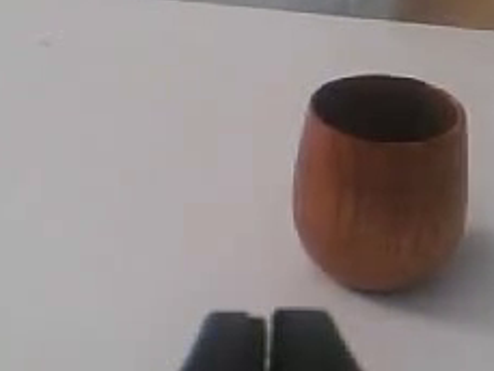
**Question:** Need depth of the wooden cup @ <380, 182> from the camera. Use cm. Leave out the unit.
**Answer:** 42.4

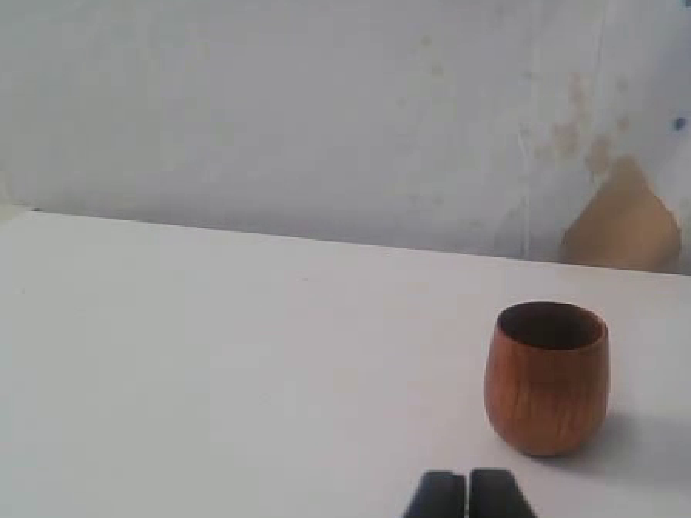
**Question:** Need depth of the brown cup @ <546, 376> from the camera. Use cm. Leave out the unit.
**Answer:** 42.3

